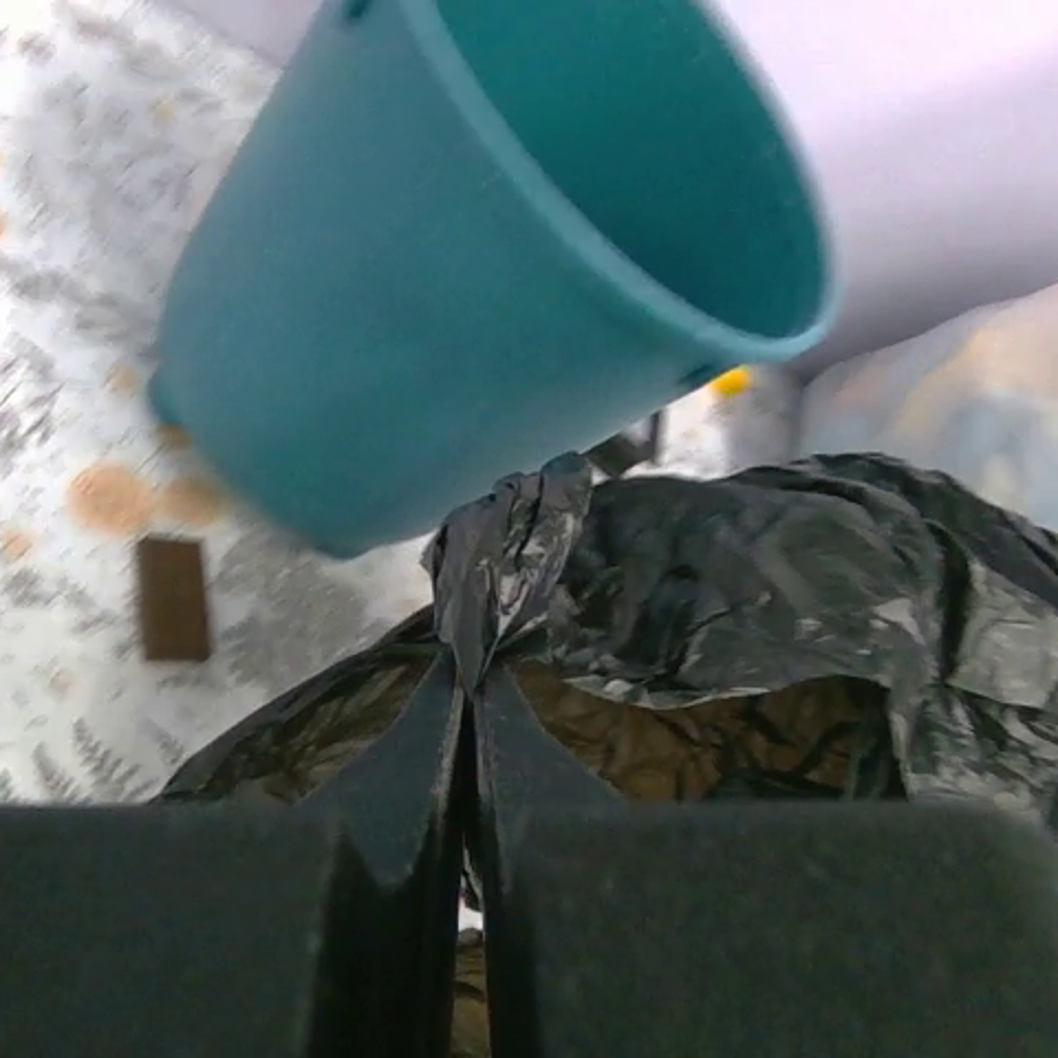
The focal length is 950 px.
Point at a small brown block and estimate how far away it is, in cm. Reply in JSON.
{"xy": [175, 605], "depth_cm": 44.5}
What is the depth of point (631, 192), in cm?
49.5
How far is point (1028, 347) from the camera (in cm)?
65.0
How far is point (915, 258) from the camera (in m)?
0.85
